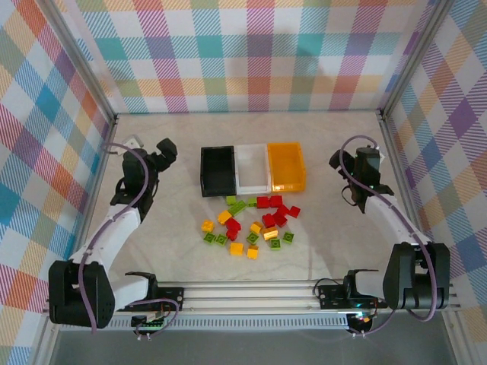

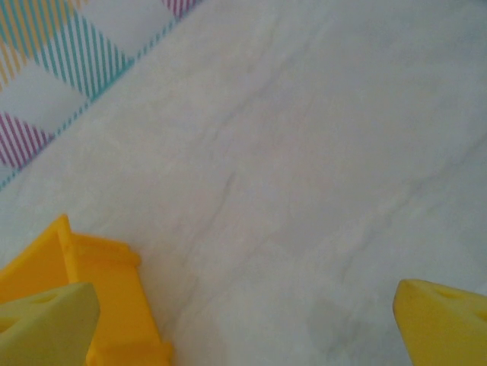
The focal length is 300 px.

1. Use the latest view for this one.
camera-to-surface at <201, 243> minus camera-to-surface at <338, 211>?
4.4 centimetres
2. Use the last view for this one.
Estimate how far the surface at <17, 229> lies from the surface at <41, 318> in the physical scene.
42.5 centimetres
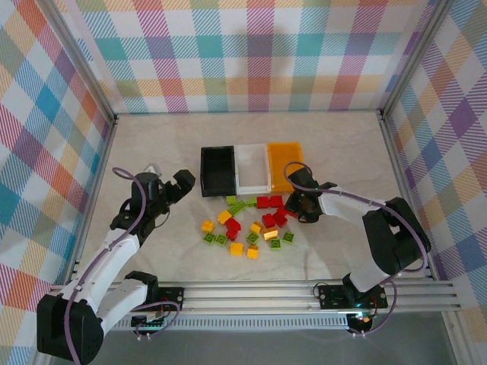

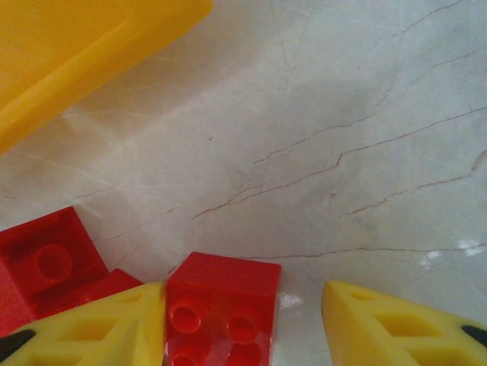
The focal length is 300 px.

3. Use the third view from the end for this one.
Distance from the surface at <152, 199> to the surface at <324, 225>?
17.8 centimetres
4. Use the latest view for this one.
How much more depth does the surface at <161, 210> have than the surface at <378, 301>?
2.9 centimetres
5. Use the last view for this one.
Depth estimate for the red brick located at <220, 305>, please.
8.4 centimetres
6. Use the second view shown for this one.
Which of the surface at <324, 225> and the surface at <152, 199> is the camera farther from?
the surface at <152, 199>
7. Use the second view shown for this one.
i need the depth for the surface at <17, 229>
40.5 centimetres
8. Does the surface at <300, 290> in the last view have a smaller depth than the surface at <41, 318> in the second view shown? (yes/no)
no
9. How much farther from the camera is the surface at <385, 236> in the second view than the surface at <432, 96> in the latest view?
12.6 centimetres
